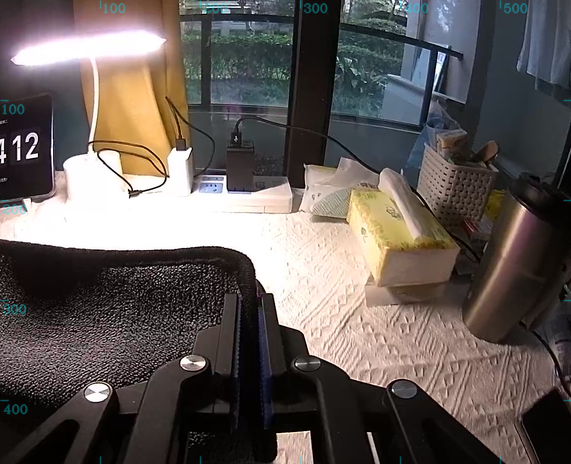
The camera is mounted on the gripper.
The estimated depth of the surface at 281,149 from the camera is 61.1 cm.
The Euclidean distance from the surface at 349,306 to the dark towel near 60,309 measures 26.4 cm.
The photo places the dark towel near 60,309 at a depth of 12.5 cm.
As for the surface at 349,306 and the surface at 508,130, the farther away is the surface at 508,130.
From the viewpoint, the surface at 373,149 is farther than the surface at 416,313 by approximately 187.8 cm.
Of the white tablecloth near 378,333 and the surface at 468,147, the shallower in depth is the white tablecloth near 378,333.
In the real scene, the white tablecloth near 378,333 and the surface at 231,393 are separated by 24.8 cm, point to point.
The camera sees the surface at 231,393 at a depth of 7.0 cm.
